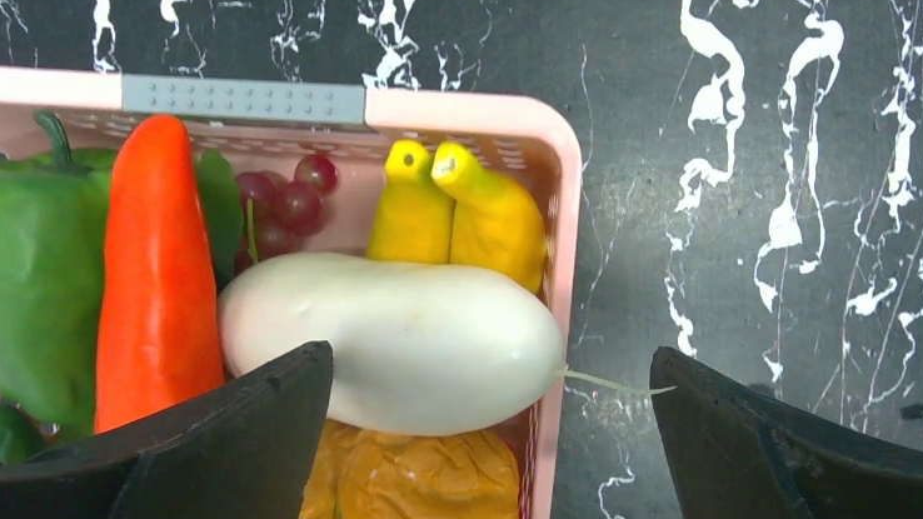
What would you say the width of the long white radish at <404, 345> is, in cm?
5.0 cm
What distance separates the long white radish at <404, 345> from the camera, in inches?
5.8 in
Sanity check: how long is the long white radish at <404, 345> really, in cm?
10.7 cm
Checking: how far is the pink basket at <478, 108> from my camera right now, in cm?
15.8 cm
